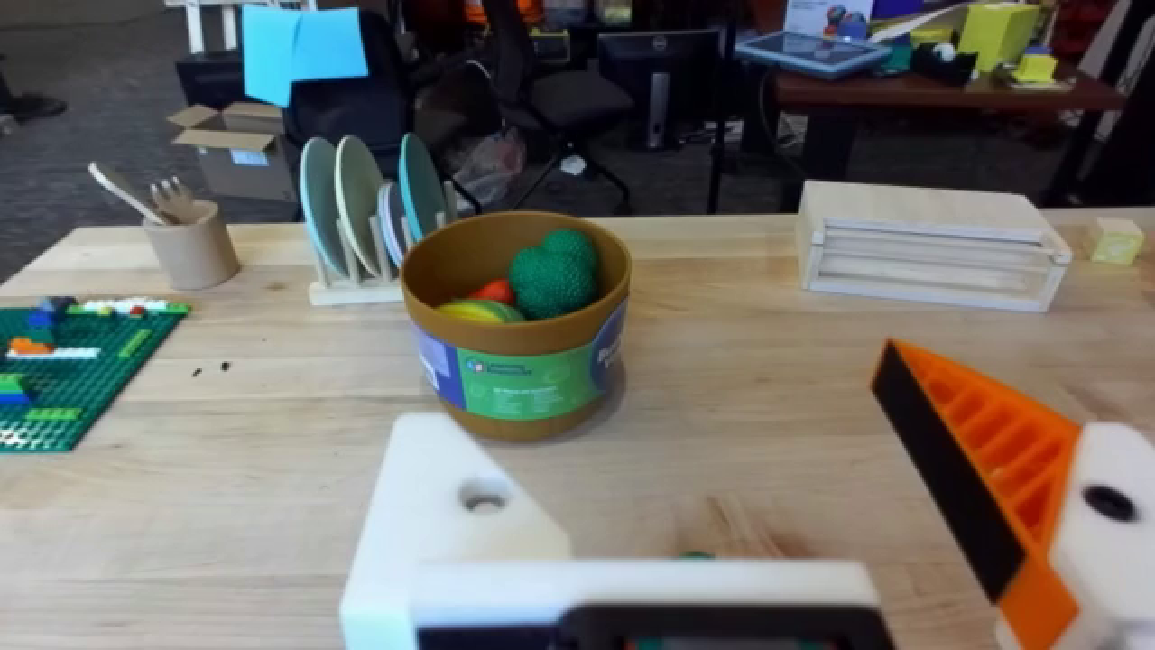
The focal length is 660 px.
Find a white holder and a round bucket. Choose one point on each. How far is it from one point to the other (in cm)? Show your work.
White holder: at (358, 289), depth ≈ 53.7 cm
Round bucket: at (524, 376), depth ≈ 36.3 cm
Gap in the image plane ≈ 16.0 cm
Depth gap = 53.7 − 36.3 = 17.4 cm
Total distance = √(gap in the image plane² + depth gap²) = √(16.0² + 17.4²) = 23.6 cm
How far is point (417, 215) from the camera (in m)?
0.488
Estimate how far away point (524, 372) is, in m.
0.361
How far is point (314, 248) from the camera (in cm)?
49.9
